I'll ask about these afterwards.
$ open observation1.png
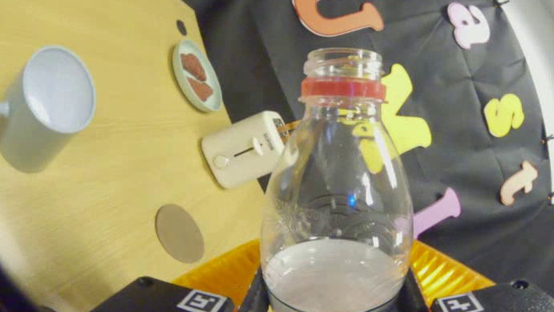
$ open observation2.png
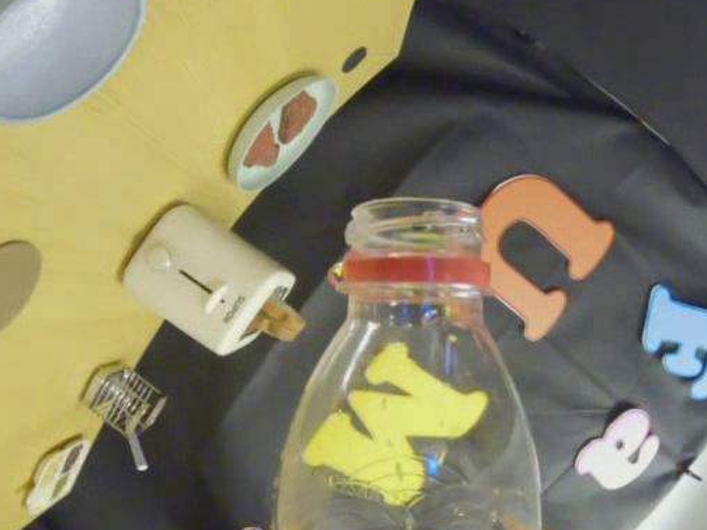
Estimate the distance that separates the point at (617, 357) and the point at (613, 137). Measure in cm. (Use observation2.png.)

59

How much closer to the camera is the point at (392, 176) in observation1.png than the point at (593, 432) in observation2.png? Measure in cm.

84

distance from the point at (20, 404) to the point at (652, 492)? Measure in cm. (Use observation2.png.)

148

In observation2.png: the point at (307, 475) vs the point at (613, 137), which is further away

point at (613, 137)

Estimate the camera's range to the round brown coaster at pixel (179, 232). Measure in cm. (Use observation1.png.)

36

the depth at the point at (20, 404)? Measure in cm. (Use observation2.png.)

41

